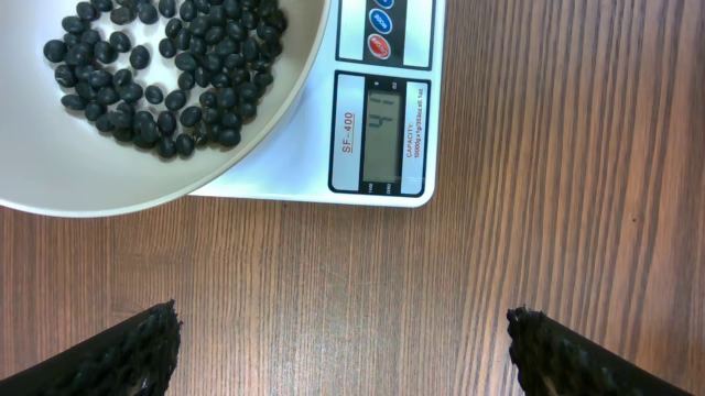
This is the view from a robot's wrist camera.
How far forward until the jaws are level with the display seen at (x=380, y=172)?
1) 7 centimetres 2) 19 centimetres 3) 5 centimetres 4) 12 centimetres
4
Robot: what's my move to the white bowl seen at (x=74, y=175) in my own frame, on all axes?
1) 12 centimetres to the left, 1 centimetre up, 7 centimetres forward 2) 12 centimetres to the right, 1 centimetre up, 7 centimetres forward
1
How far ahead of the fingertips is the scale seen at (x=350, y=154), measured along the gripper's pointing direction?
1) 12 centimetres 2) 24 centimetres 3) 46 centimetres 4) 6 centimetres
1
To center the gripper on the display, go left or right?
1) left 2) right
2
